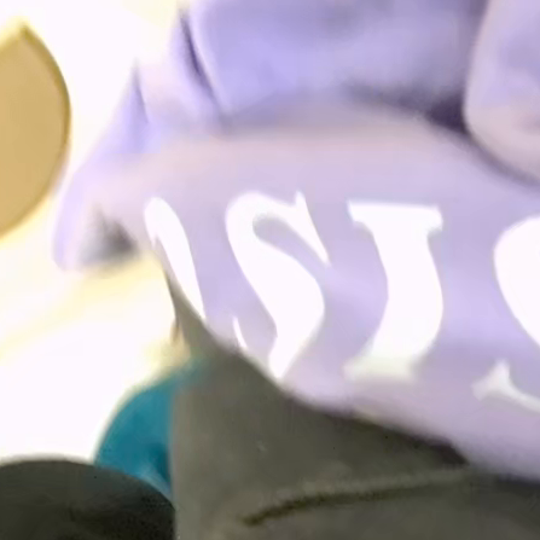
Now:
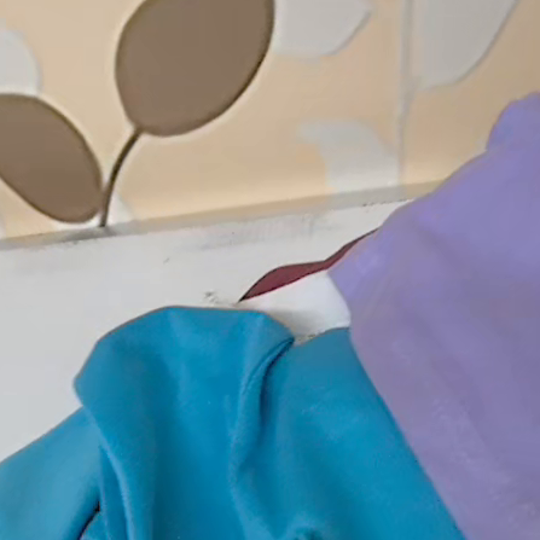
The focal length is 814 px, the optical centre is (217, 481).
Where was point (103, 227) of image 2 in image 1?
out of view
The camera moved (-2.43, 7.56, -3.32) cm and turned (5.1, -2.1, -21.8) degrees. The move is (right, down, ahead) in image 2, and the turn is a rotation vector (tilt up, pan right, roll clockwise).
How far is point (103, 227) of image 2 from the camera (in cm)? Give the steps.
Match in image 1: out of view, so can't triangulate
Depth ≈ 51.1 cm
